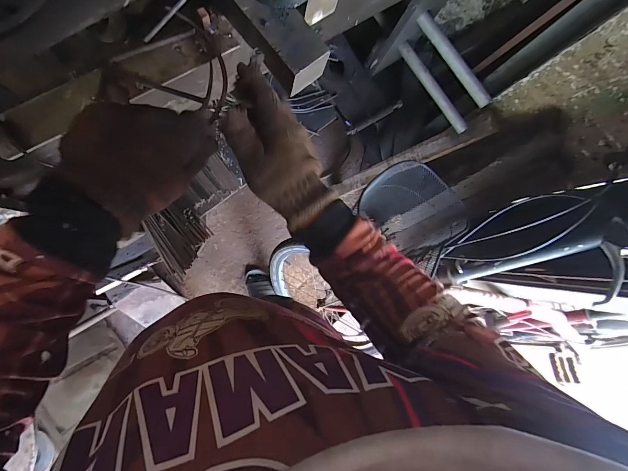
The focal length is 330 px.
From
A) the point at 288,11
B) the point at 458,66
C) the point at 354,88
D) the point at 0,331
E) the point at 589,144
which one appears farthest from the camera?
the point at 354,88

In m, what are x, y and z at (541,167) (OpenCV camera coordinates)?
(0.571, -0.177, 0.864)

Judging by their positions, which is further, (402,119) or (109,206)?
(402,119)

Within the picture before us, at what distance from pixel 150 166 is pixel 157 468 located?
0.671 ft

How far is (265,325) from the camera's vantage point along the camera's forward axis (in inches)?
12.93

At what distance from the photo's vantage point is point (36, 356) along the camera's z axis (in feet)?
0.740

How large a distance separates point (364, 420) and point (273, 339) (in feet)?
0.385

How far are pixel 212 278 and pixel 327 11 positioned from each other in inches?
42.18

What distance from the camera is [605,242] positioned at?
451 millimetres

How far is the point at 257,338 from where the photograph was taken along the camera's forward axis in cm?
30.2

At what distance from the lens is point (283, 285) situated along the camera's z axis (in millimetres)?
1230

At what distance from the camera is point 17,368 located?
0.700 ft

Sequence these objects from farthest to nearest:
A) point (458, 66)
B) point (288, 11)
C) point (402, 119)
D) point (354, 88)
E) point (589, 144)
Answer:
point (402, 119), point (354, 88), point (589, 144), point (458, 66), point (288, 11)

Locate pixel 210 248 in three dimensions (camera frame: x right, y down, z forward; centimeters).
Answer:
(-41.3, 4.6, 126.7)

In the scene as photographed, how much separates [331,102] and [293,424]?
920 millimetres

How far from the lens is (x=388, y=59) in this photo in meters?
0.787

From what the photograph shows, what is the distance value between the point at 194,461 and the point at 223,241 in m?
1.122

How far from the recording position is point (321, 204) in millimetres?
331

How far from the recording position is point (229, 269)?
128.1cm

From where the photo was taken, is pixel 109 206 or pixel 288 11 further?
pixel 288 11

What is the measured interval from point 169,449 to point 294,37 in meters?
0.369

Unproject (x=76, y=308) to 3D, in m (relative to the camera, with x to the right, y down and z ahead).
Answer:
(-0.183, 0.056, 0.243)
